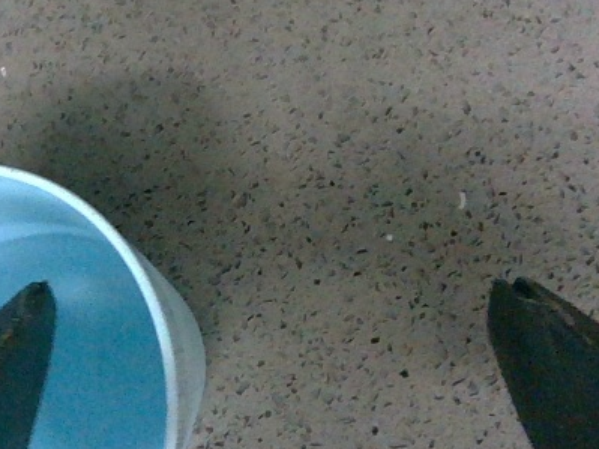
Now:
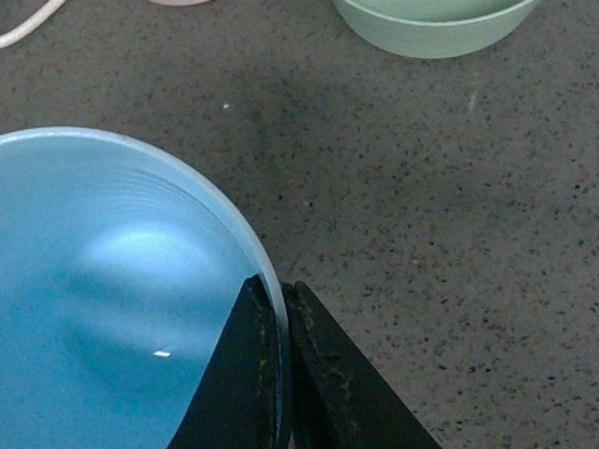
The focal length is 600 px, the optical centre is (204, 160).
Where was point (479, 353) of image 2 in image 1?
[169, 108]
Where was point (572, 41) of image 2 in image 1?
out of view
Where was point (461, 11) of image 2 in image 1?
out of view
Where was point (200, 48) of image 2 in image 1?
out of view
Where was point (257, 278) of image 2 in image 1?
on the gripper
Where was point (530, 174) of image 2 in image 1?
out of view
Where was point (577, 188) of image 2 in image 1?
out of view
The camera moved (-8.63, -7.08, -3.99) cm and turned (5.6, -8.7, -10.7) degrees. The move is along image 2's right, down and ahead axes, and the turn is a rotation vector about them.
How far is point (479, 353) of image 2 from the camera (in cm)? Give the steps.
Match in image 1: (169, 108)
Lens distortion: small
Without the rotation = (169, 108) rotated by (-5.6, 8.7, 10.7) degrees = (265, 169)
Parallax in x = 265 - 479 = -214 px
Pixels from centre = 265 - 204 = 61 px
Depth = (focal length * move right - pixels from centre * move ahead) / parallax = (600 * (-8.63) - 61 * (-3.99)) / (-214) = (-5178 - (-243.39)) / (-214) = -4934.61 / (-214) = 23.1 cm
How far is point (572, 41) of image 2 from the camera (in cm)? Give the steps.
Match in image 1: out of view, so can't triangulate
Estimated depth ~ 26.4 cm
